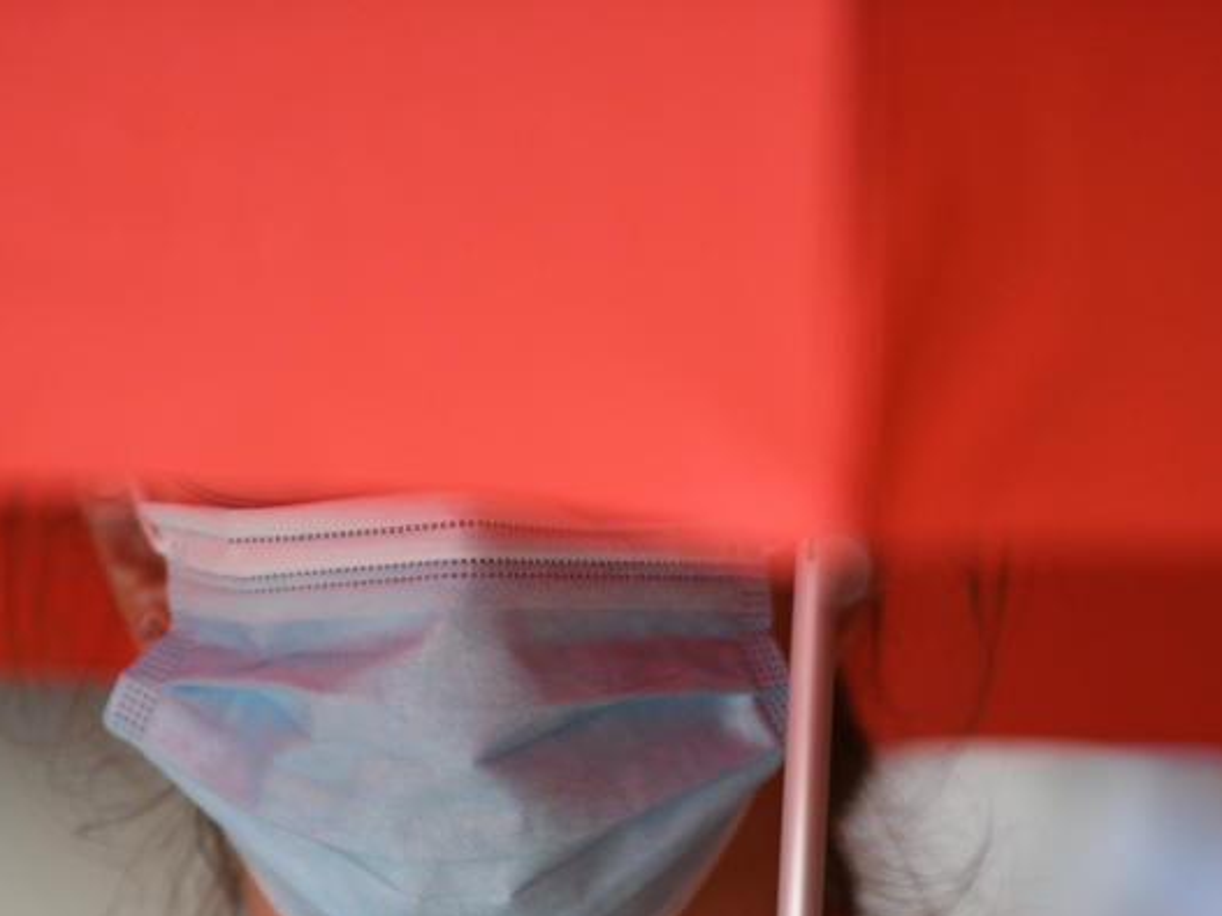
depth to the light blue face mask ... 38.2 inches
